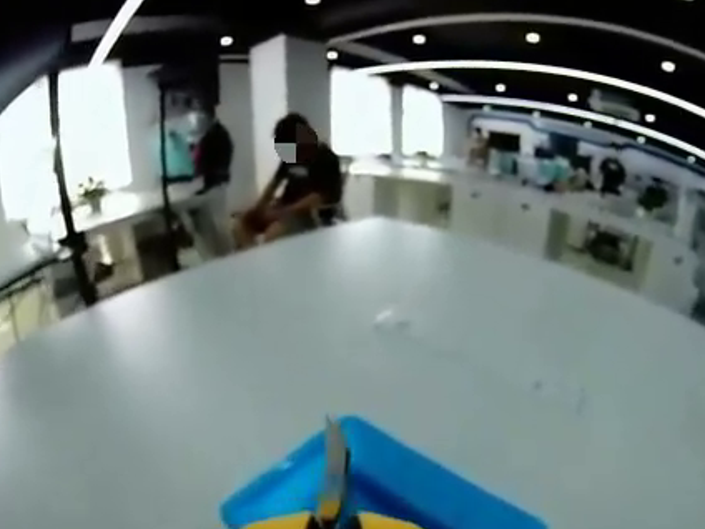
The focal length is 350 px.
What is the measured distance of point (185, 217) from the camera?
1955 mm

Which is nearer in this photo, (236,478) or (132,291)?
(236,478)

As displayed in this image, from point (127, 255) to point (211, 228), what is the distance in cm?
79.5

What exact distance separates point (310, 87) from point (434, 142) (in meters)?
2.67

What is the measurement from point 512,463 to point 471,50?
4.63m

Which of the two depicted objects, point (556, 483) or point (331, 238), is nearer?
point (556, 483)

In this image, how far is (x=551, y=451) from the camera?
26.3 centimetres

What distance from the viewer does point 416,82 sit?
15.810ft

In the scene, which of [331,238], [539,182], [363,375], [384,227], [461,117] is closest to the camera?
[363,375]

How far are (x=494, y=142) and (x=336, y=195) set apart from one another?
3004 mm

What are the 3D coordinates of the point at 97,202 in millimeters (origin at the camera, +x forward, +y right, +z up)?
(2245, -1981, 612)

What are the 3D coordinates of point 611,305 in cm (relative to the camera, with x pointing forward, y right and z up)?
(59.0, 54.0, -5.2)

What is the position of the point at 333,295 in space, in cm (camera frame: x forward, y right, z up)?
(58.3, -3.2, -5.1)

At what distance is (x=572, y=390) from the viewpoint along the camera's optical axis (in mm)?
348

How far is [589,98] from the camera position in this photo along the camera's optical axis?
385.6 centimetres

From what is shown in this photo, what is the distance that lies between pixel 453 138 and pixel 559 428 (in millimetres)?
5675

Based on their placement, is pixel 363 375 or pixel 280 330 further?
pixel 280 330

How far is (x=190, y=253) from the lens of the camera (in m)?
2.06

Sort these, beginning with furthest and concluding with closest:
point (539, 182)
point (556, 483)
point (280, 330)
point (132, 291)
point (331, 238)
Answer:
point (539, 182), point (331, 238), point (132, 291), point (280, 330), point (556, 483)

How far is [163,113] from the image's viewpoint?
141.8 cm

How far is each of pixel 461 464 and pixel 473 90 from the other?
591.9cm

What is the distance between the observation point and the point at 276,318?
504 millimetres

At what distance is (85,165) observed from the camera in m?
2.54
